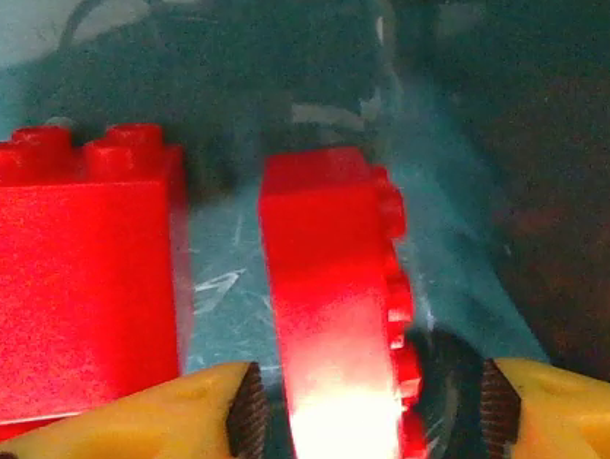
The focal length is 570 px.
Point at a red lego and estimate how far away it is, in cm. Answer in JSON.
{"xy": [331, 217], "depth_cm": 8.9}
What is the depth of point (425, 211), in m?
0.128
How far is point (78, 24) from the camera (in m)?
0.107
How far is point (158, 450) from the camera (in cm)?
6.8
